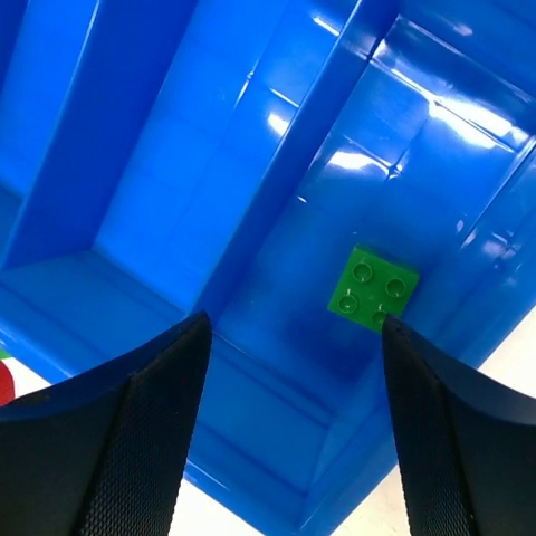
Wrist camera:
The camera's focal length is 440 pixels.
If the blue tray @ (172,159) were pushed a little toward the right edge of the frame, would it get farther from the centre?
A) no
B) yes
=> A
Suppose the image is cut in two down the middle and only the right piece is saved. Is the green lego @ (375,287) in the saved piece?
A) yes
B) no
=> A
